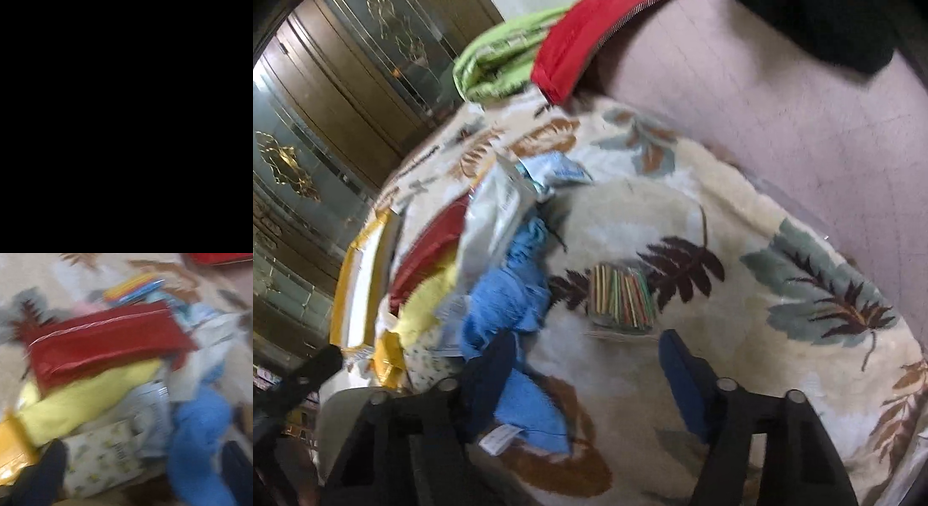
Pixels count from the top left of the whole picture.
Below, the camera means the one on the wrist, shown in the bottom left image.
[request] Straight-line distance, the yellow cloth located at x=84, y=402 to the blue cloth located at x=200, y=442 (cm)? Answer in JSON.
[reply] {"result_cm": 12}
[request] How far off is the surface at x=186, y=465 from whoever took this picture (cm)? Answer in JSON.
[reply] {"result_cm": 22}
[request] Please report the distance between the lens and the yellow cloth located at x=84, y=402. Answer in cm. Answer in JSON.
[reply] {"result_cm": 22}
